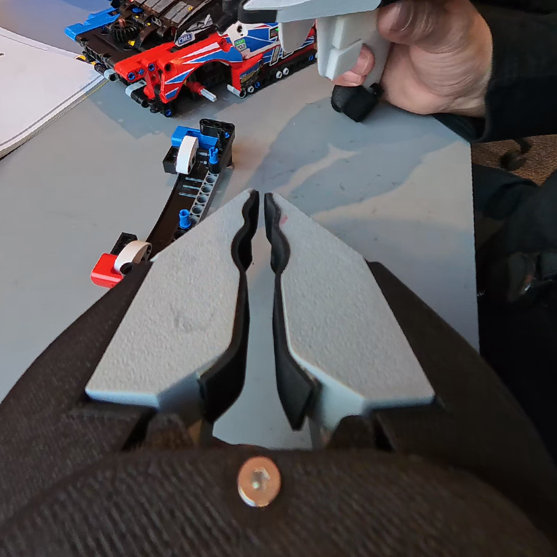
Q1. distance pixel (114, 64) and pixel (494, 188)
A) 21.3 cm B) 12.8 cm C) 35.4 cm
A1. C

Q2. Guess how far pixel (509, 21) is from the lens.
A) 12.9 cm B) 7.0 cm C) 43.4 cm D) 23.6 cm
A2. D

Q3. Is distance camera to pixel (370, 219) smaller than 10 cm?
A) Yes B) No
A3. B

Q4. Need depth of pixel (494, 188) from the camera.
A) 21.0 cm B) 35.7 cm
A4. B

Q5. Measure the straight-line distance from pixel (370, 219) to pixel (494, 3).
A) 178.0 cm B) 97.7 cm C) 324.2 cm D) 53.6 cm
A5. B

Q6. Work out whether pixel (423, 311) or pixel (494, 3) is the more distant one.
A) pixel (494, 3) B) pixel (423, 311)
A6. A

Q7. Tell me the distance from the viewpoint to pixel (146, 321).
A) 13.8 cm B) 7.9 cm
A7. B

